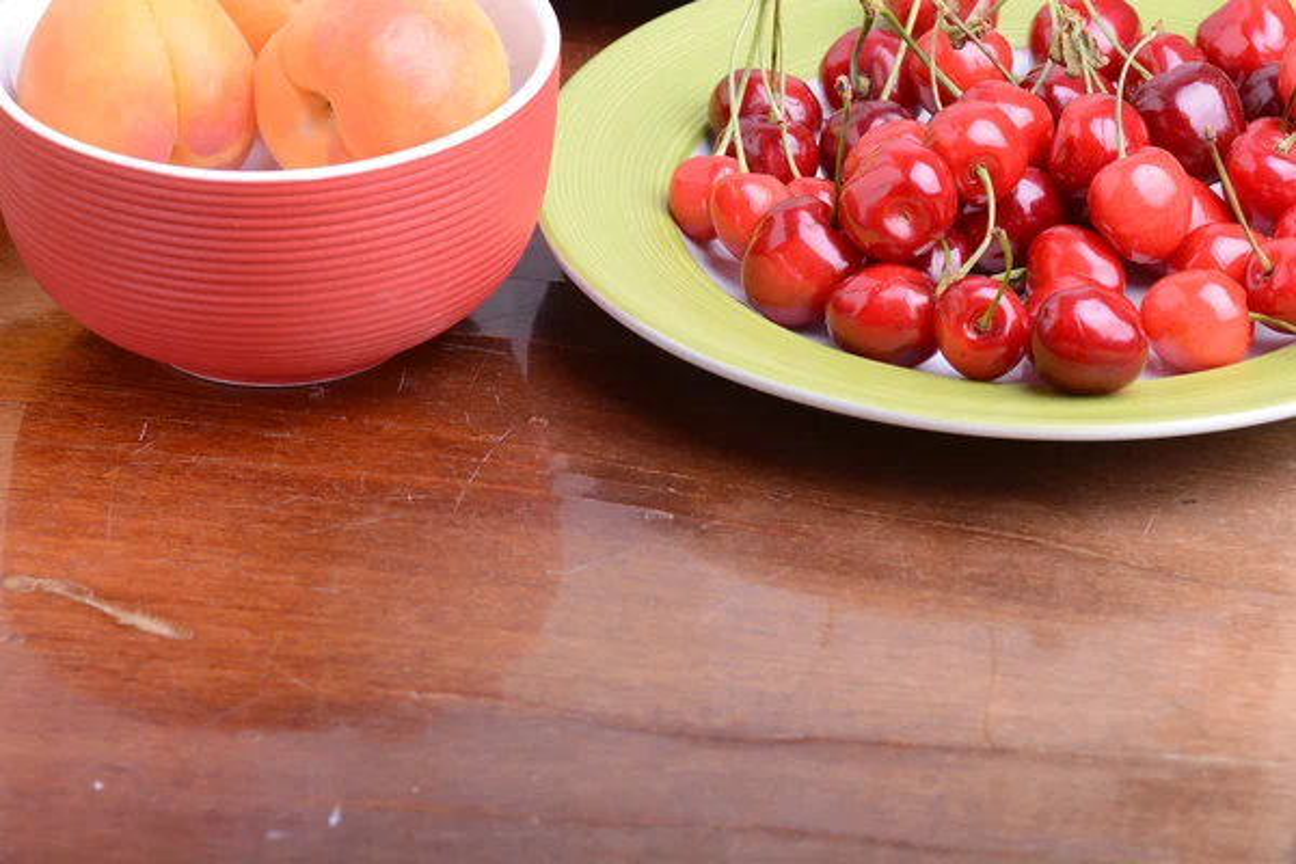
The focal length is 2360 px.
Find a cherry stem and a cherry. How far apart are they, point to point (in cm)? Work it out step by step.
Cherry stem: at (841, 150), depth ≈ 45.0 cm
Cherry: at (795, 262), depth ≈ 44.1 cm
Gap in the image plane ≈ 2.4 cm
Depth gap = 45.0 − 44.1 = 0.9 cm
Distance = √(gap in the image plane² + depth gap²) = √(2.4² + 0.9²) = 2.6 cm
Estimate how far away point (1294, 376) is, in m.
0.419
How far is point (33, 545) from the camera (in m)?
0.404
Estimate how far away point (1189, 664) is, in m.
0.387
